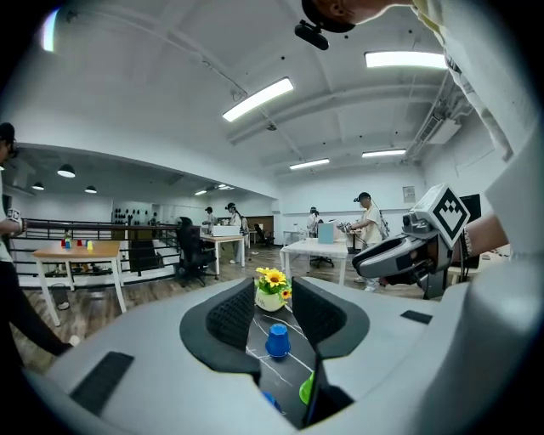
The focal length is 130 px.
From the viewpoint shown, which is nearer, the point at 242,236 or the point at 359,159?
the point at 242,236

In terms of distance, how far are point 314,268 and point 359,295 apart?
3303mm

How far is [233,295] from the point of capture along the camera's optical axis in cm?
7.0

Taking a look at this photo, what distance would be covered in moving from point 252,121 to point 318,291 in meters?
3.809

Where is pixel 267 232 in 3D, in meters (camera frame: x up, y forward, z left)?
(-0.765, 5.887, 0.201)

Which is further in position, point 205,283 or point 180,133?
point 180,133

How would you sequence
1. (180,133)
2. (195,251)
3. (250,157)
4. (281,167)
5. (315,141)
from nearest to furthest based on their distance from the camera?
(195,251) → (180,133) → (315,141) → (250,157) → (281,167)

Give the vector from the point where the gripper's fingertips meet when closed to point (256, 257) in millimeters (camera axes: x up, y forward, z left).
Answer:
(-1284, 3931, 506)

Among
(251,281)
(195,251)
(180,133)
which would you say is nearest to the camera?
(251,281)

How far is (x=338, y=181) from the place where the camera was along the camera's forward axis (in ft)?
14.986

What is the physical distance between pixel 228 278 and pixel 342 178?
496.9cm

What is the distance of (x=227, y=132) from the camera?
3230mm

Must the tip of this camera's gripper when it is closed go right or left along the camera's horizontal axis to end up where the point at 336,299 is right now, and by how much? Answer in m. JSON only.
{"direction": "right", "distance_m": 0.027}

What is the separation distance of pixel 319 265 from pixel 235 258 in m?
2.259

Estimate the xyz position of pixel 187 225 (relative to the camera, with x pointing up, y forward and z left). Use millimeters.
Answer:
(-159, 1874, 1368)

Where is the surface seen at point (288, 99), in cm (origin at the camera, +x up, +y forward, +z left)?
(258.3, 227.5, -37.5)

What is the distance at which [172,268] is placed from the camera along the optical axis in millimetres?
2291

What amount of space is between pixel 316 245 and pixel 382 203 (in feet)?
12.854

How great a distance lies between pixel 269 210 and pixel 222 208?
7.535ft

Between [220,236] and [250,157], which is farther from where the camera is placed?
[250,157]

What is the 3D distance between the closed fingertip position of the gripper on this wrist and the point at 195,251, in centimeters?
231.7

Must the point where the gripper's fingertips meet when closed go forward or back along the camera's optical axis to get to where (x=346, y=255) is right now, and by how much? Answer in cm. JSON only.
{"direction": "forward", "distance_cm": 126.6}

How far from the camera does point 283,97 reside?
2.206 meters

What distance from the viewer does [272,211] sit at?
19.154ft

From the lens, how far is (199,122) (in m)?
2.572

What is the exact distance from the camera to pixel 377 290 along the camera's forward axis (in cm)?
161.7

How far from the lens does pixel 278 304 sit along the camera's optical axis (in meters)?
0.476
